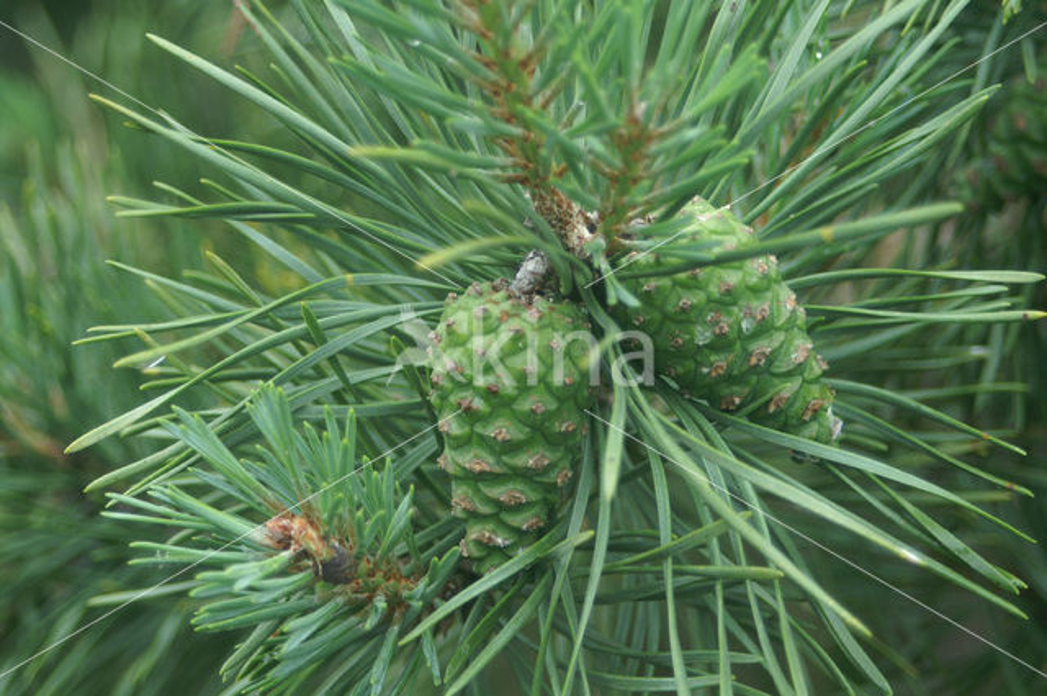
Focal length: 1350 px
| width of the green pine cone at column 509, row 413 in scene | 23 millimetres |
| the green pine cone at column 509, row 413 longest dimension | 42 millimetres |
